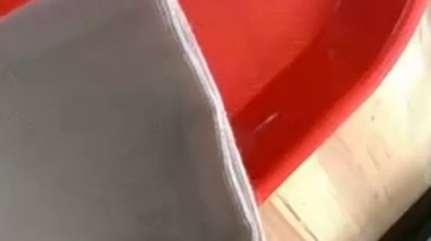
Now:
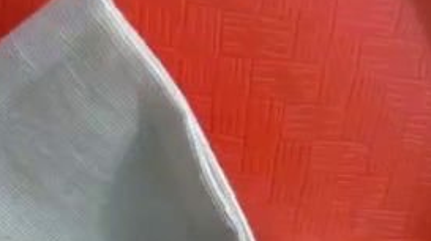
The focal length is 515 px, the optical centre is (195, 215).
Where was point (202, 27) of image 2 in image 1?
out of view
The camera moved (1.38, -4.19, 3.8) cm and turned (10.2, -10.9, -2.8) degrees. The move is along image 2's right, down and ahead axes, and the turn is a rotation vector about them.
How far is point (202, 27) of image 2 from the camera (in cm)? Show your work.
Same point in image 1: out of view, so can't triangulate
Estimated depth ≈ 10.7 cm
